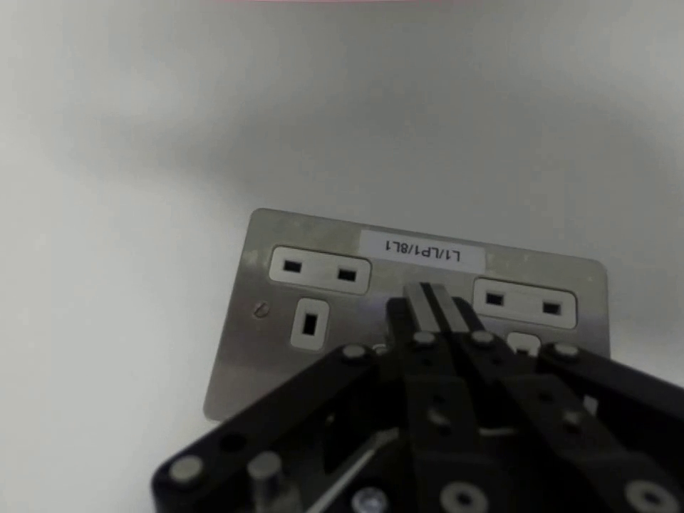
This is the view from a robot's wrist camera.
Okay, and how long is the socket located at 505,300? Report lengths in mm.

Probably 40 mm.

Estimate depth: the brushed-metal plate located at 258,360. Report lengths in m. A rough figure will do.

Somewhere near 0.18 m.

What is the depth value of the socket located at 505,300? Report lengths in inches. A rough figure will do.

It's 8 in away.

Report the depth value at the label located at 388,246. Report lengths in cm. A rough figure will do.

I'd say 20 cm.

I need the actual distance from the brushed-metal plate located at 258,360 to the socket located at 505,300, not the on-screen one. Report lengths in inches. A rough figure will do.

Roughly 4 in.

